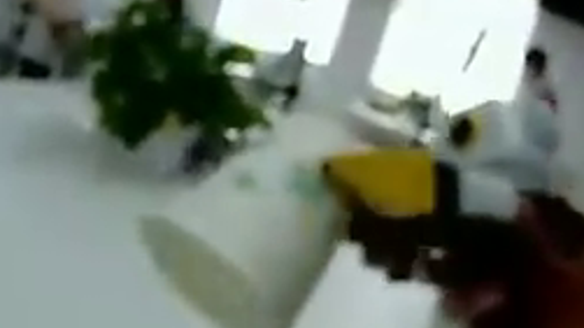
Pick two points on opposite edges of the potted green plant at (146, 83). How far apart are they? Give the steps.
Physical size ≈ 27.4 cm
Endpoints: (94, 94), (243, 64)
Size in pixels = √((243 - 94)² + (94 - 64)²) = 152 px
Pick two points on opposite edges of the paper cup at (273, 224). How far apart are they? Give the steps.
Physical size ≈ 5.8 cm
Endpoints: (228, 161), (315, 284)
Size in pixels = √((315 - 228)² + (284 - 161)²) = 151 px
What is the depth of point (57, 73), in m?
1.495
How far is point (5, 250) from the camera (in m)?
0.521
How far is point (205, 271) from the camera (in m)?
0.176
